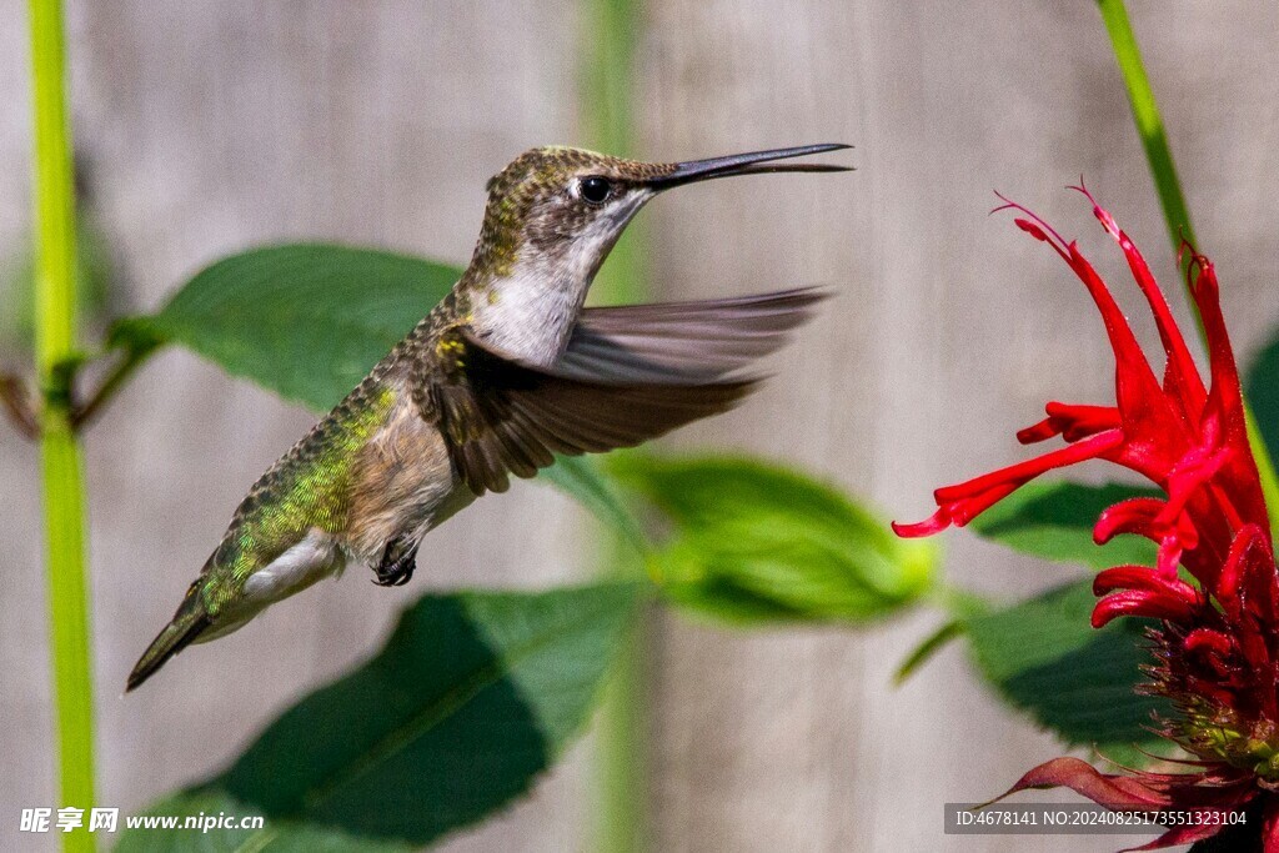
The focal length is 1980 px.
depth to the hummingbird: 18.6 cm
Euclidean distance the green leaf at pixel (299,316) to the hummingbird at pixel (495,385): 2.0 cm
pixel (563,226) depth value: 19.6 cm
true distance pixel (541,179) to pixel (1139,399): 6.2 cm
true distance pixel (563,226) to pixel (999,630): 5.8 cm
